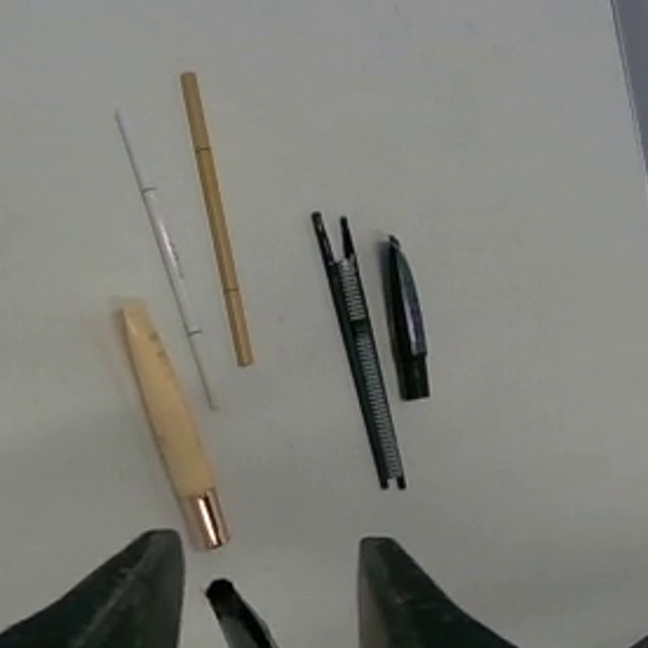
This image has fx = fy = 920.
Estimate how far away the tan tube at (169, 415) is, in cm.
44.6
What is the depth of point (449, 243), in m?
0.581
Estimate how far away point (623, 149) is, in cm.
70.6
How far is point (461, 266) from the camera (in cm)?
58.6
